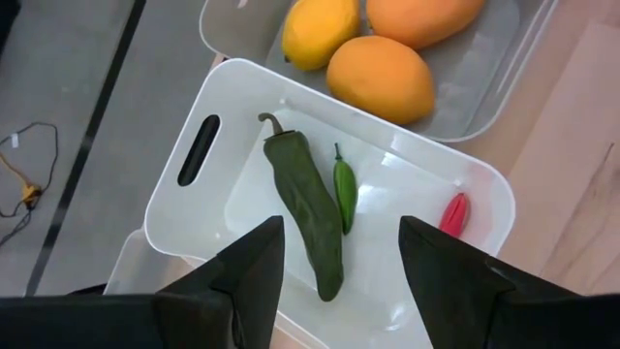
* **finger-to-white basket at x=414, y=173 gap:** 14.1 cm
